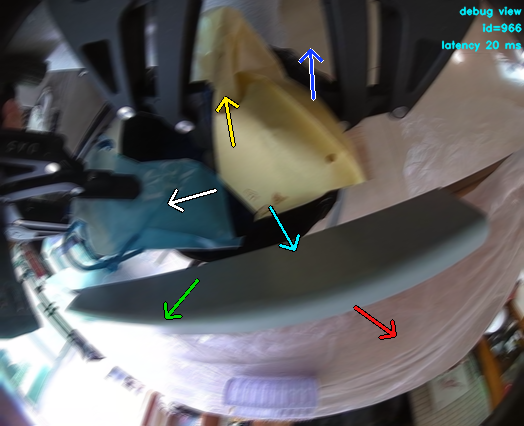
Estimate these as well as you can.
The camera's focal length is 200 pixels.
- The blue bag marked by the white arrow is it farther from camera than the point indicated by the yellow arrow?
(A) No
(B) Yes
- B
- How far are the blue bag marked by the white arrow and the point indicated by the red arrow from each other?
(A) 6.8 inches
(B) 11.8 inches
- A
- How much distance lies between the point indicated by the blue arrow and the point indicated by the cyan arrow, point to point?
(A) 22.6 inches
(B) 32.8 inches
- B
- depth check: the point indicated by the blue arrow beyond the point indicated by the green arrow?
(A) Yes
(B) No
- A
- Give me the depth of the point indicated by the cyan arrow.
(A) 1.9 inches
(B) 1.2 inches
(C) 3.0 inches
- C
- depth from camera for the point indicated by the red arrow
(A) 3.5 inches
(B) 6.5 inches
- A
